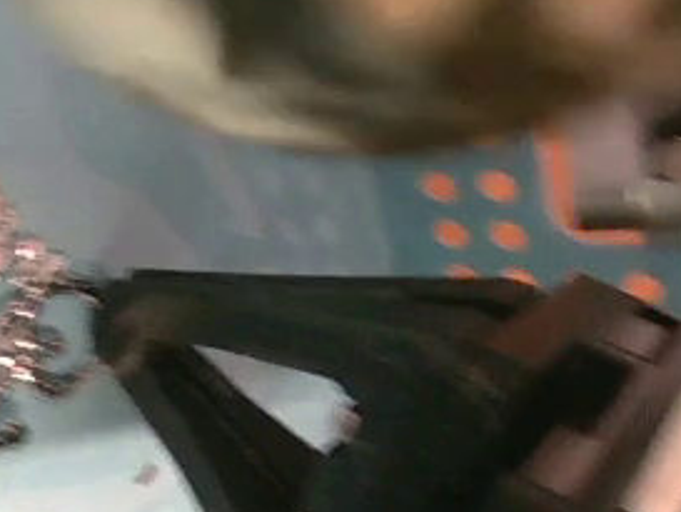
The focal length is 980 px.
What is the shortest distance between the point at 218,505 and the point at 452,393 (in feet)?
0.18

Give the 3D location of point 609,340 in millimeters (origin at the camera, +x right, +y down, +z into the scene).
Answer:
(41, 14, 158)

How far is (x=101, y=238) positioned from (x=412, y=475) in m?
0.09

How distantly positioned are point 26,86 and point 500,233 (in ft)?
0.43

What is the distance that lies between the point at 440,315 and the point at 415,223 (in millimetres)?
118

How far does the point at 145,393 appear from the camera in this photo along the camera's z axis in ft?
0.59

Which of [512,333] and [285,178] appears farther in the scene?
[285,178]

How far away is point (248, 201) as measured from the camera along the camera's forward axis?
0.23 m

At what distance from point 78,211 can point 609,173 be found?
101 mm

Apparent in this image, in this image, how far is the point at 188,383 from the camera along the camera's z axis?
0.596 feet

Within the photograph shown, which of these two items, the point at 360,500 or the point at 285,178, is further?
the point at 285,178

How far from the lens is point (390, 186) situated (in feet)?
0.86

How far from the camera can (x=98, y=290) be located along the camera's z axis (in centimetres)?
19.0

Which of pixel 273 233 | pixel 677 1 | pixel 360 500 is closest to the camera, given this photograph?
pixel 677 1

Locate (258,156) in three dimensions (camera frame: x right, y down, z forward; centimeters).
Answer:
(-1.9, -2.3, 23.0)

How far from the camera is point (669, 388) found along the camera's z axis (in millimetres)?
147

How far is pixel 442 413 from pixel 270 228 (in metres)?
0.11

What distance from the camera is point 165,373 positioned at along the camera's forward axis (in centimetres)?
18.0

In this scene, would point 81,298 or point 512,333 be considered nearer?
point 512,333

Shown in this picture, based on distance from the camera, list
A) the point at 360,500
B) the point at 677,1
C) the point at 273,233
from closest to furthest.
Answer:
the point at 677,1, the point at 360,500, the point at 273,233

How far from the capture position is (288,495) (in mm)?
173

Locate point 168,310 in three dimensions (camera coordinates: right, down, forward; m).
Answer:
(-0.031, 0.010, 0.174)

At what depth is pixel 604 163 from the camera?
0.436ft
